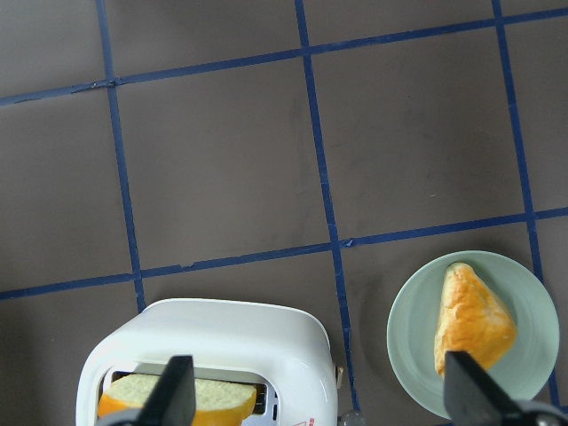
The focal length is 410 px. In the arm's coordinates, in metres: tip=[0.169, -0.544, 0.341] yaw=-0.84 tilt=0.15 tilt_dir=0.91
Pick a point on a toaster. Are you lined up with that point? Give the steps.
Toaster: pixel (267, 346)
Going straight down, the gripper lands at: (305, 276)
Error right in the image: about -0.035 m
Error up in the image: about -0.045 m
Image right, in the arm's axes = (cos(yaw), sin(yaw)) = (cos(-0.84), sin(-0.84)) = (0.667, -0.745)
Image up, in the arm's axes = (-sin(yaw), cos(yaw)) = (0.745, 0.667)
Move = error right * image right + error up * image up = -0.035 * (0.667, -0.745) + (-0.045) * (0.745, 0.667) = (-0.057, -0.004) m
Target = tip + move = (0.169, -0.544) + (-0.057, -0.004) = (0.112, -0.548) m
Length of the move = sqrt((-0.057)^2 + (-0.004)^2) = 0.057 m
Lined up (within 0.02 m)? 0.057 >= 0.02, so no
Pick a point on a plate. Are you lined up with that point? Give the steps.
Plate: pixel (525, 367)
Going straight down, the gripper lands at: (305, 276)
Error right in the image: about 0.263 m
Error up in the image: about -0.115 m
Image right, in the arm's axes = (cos(yaw), sin(yaw)) = (cos(-0.84), sin(-0.84)) = (0.667, -0.745)
Image up, in the arm's axes = (-sin(yaw), cos(yaw)) = (0.745, 0.667)
Move = error right * image right + error up * image up = 0.263 * (0.667, -0.745) + (-0.115) * (0.745, 0.667) = (0.090, -0.273) m
Target = tip + move = (0.169, -0.544) + (0.090, -0.273) = (0.259, -0.817) m
Length of the move = sqrt(0.090^2 + (-0.273)^2) = 0.287 m
Lined up (within 0.02 m)? 0.287 >= 0.02, so no
